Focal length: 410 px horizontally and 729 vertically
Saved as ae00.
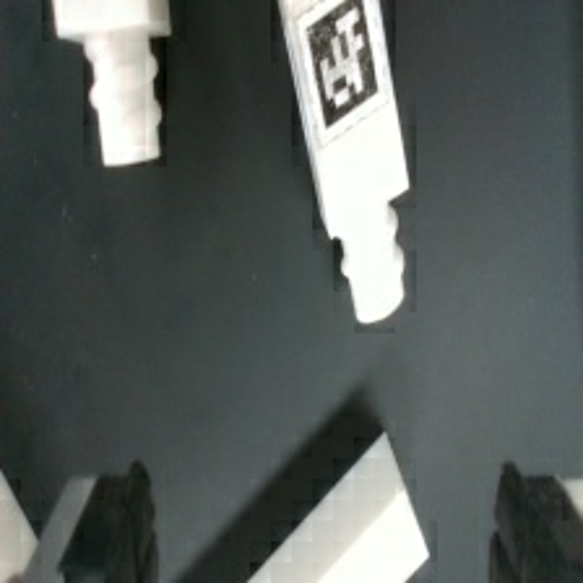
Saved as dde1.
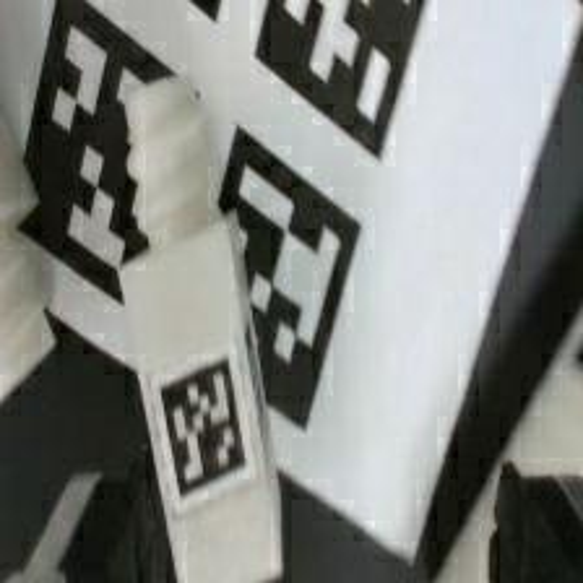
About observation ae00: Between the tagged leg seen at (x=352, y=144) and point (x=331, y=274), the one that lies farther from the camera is point (x=331, y=274).
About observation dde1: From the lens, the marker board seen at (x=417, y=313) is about 14.9 centimetres away.
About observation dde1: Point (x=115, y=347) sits 14.4 centimetres from the camera.
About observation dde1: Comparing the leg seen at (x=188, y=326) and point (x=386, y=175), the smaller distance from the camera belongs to the leg seen at (x=188, y=326).
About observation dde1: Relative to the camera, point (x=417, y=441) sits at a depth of 15.4 centimetres.
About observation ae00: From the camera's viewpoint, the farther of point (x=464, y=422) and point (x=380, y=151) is point (x=464, y=422).
